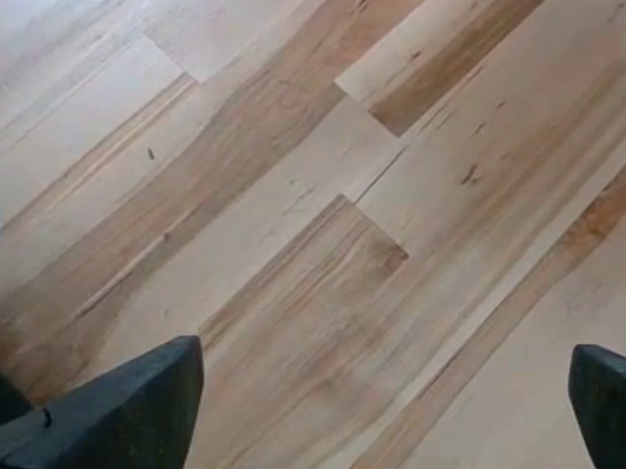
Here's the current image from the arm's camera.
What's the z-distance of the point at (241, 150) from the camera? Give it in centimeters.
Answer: Estimated at 28.0 centimeters.
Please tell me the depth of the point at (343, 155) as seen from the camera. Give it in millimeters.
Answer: 279 millimeters or so.
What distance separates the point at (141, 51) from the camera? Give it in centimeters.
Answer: 29.8 centimeters, roughly.
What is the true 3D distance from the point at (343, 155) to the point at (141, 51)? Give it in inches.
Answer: They're about 4.6 inches apart.
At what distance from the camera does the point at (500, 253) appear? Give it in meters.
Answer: It's about 0.262 meters away.
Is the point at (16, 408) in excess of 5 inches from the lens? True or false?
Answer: True
